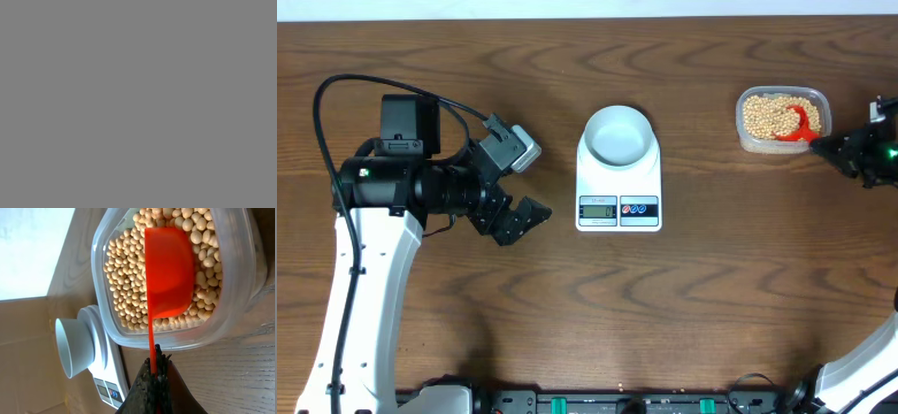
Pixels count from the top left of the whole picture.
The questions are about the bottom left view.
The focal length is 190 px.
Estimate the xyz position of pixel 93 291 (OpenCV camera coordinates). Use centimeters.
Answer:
(-10.1, -4.4, 43.7)

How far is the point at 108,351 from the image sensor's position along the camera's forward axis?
35.1 cm

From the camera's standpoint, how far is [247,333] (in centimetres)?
14.6

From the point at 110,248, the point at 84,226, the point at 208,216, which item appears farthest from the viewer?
the point at 84,226

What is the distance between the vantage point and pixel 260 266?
112 mm

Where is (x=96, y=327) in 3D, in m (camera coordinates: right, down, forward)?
(-0.074, 0.031, 0.348)

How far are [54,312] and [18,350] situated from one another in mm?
309

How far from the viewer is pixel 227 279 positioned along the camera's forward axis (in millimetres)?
80

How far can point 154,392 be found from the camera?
0.069 meters

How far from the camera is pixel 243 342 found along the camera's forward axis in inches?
5.93

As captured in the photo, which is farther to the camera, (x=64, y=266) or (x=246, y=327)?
(x=64, y=266)

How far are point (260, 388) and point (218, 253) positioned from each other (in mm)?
116

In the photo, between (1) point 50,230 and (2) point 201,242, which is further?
(1) point 50,230

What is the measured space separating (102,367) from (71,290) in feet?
1.069

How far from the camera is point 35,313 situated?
3.574 ft

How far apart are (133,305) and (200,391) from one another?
0.399 feet

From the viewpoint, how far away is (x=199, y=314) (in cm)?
13.0

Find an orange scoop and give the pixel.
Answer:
(167,271)
